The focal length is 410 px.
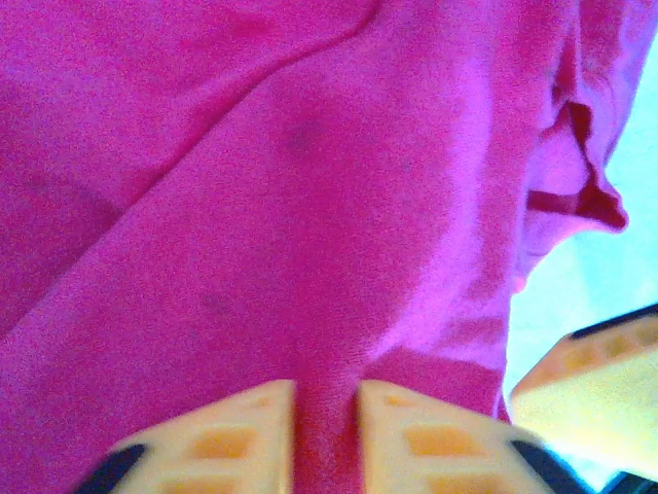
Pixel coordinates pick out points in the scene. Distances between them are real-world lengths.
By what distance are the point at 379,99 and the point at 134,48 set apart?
2.70 inches

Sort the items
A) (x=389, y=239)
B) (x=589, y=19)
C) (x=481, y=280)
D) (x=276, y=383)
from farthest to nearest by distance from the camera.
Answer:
1. (x=589, y=19)
2. (x=481, y=280)
3. (x=389, y=239)
4. (x=276, y=383)

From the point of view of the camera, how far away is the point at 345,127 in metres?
0.12

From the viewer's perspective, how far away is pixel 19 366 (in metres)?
0.10

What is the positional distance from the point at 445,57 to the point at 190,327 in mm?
114

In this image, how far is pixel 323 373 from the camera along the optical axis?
98 mm

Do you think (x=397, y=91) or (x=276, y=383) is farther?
(x=397, y=91)

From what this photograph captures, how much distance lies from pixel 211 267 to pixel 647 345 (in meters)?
0.14

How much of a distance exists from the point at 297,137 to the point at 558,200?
0.449ft

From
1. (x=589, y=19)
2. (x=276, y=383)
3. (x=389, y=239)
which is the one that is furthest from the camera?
(x=589, y=19)

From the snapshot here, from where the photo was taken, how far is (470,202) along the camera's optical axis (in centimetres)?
13.2

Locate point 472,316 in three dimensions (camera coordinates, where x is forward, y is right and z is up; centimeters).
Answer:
(12.9, 4.8, -2.2)

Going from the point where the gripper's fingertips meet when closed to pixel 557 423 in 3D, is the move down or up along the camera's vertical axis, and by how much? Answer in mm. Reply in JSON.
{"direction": "down", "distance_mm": 24}

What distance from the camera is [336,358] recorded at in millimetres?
99

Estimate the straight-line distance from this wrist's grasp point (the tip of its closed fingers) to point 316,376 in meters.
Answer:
0.007

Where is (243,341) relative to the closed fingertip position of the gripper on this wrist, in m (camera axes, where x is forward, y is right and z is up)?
(0.013, -0.022, 0.011)

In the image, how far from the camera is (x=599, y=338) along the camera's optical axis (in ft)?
0.46

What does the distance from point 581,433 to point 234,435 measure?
12.6cm

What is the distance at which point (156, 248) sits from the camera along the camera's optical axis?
10.5cm

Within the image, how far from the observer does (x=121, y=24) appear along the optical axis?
102 mm

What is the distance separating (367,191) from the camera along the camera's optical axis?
0.371ft

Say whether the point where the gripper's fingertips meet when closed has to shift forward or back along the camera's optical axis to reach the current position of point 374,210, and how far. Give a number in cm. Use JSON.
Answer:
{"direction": "forward", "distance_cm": 2.0}

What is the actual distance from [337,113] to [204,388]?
8.3cm

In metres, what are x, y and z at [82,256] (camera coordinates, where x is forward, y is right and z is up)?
(0.104, -0.062, -0.002)

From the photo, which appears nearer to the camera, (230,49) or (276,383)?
(276,383)

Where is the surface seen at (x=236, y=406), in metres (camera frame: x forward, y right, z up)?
(0.076, -0.016, -0.030)
